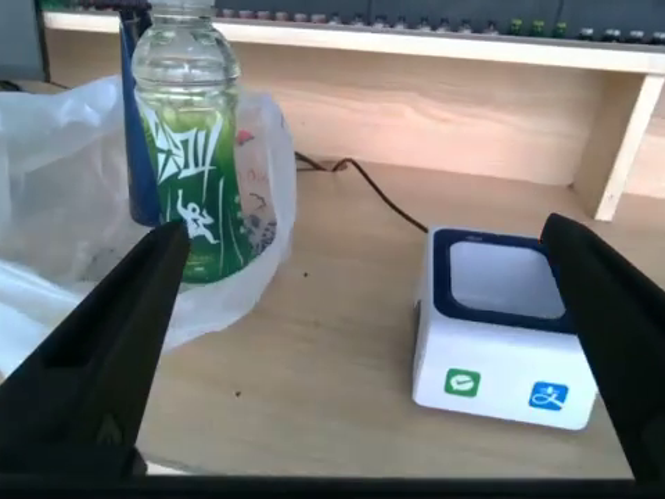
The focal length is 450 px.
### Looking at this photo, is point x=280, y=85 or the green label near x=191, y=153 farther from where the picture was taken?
point x=280, y=85

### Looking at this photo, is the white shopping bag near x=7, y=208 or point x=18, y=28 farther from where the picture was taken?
point x=18, y=28

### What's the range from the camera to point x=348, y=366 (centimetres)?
around 30.0 cm

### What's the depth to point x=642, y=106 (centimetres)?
around 45.9 cm

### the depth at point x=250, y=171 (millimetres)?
around 477 mm

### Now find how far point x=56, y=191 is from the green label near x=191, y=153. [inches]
around 6.3 in

